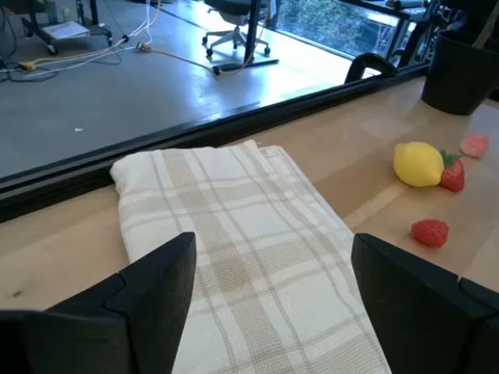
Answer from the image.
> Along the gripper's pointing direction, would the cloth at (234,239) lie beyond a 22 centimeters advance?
no
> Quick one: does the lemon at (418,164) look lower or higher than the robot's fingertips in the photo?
higher
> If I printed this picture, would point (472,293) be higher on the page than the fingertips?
no
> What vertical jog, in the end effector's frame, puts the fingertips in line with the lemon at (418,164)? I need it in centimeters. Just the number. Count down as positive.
3.6
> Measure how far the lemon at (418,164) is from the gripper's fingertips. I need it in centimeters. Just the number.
29.1
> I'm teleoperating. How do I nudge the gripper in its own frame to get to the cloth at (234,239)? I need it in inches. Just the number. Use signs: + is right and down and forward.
[-0.5, 2.5, 4.8]
